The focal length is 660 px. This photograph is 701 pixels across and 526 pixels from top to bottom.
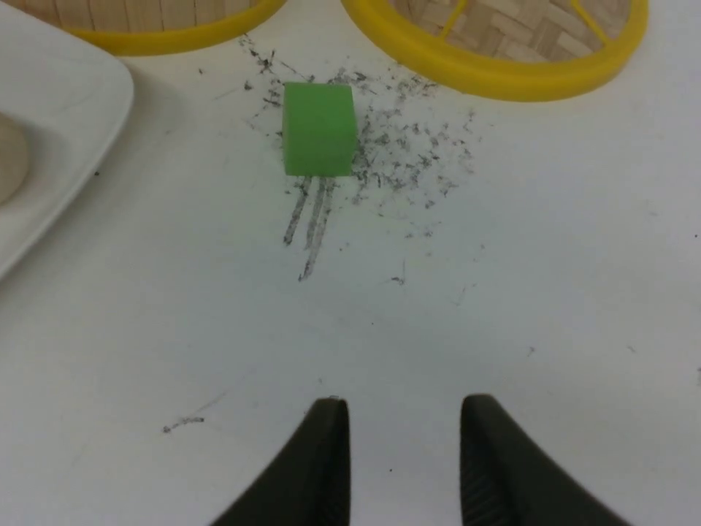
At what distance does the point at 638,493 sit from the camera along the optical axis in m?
0.29

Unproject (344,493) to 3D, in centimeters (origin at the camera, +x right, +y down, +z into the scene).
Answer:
(-0.1, 4.0, 11.4)

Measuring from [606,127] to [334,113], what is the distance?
7.23 inches

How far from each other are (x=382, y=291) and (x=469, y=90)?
15.6cm

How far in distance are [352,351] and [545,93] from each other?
0.21 meters

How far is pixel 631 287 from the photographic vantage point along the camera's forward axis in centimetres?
34.5

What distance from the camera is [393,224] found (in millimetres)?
346

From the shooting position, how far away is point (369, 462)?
27.7cm

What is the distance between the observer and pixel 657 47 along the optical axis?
46.0 centimetres

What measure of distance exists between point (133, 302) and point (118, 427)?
0.06m

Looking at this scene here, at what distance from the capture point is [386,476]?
10.82 inches

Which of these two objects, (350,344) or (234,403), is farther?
(350,344)

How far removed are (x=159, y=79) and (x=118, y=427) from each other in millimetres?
200

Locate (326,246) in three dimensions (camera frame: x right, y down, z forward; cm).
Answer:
(-1.2, -0.8, 33.3)

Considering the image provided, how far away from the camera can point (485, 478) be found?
0.312 ft

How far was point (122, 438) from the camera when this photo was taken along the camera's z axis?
0.885ft

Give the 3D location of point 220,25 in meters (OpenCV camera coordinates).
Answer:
(-0.075, -0.137, 0.389)

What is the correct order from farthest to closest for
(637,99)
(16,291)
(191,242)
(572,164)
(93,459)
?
(637,99), (572,164), (191,242), (16,291), (93,459)

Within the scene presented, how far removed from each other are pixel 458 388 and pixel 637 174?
18.7cm

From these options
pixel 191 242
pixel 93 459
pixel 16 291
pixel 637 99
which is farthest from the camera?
pixel 637 99

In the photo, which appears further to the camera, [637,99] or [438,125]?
[637,99]

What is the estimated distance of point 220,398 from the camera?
0.28 m

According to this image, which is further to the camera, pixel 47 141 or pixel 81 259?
pixel 47 141
